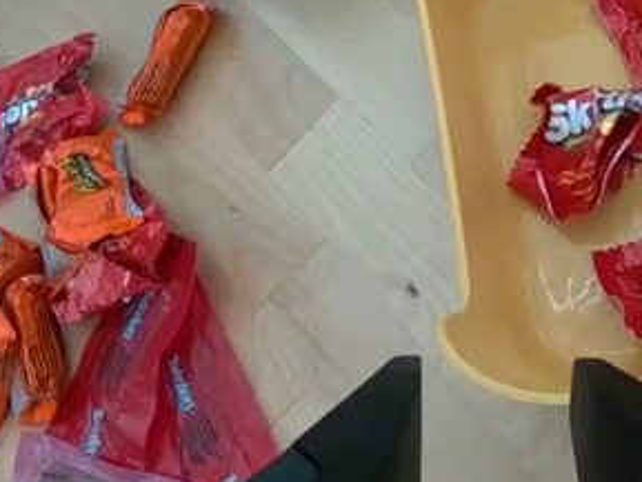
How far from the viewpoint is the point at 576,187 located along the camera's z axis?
0.24 m

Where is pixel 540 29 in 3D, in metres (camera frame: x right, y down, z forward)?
(0.091, -0.088, 0.287)

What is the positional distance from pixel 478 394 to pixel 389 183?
0.319 ft

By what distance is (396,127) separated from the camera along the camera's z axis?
12.22 inches

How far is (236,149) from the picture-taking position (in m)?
0.35

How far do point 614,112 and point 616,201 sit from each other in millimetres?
36

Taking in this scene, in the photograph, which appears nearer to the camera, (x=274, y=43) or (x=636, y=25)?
(x=636, y=25)

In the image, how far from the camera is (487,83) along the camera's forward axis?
0.29 meters

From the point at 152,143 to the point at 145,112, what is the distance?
0.059 feet

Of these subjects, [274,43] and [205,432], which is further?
[274,43]

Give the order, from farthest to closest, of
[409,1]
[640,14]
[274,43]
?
[274,43], [409,1], [640,14]

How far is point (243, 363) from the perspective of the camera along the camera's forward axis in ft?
1.03

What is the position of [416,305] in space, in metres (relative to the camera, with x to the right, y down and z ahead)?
(0.039, 0.026, 0.284)

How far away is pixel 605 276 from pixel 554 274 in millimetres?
20

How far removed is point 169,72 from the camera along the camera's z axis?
361 millimetres

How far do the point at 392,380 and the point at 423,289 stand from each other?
0.637 feet

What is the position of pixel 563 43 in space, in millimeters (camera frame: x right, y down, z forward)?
(99, -81, 281)

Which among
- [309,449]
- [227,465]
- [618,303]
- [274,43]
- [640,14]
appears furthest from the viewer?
[274,43]

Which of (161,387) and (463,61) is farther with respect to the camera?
(161,387)

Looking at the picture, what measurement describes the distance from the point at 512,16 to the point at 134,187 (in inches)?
7.63

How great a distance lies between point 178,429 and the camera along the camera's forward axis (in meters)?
0.31

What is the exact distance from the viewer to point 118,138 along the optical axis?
14.86 inches

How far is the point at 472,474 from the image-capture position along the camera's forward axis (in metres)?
0.26
